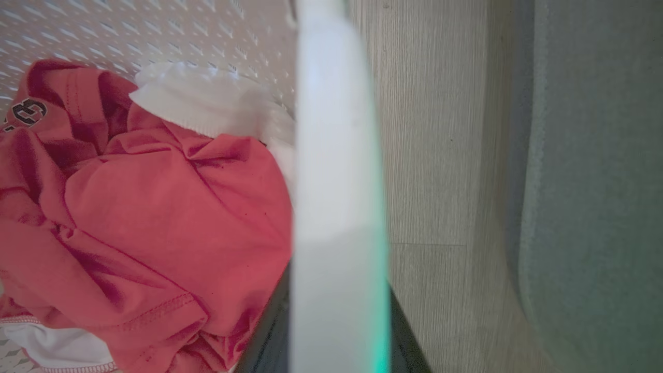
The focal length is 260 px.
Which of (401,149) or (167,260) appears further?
(401,149)

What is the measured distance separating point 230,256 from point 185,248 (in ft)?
0.088

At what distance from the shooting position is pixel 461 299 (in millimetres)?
295

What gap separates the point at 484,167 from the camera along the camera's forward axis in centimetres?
28.6

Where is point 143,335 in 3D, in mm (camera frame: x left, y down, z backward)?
(103, 84, -136)

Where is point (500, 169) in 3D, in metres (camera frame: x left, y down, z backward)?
(-0.191, -0.016, -0.285)

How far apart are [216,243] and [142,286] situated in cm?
4.6

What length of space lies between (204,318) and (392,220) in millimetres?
213

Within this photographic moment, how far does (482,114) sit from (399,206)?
138 mm

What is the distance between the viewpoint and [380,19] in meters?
0.289

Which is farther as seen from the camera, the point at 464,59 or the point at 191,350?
the point at 464,59

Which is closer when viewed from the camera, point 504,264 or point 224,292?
point 224,292

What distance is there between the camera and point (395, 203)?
0.973 feet

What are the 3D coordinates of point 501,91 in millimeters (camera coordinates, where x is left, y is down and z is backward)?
(-189, -102, -280)

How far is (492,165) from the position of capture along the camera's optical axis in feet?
0.935

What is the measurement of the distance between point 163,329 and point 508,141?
350mm

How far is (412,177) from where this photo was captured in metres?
0.293

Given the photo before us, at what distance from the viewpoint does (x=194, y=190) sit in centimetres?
15.0

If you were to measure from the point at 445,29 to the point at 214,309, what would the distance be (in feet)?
1.124

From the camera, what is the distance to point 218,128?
0.496 feet

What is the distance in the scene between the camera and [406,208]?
29.5 cm
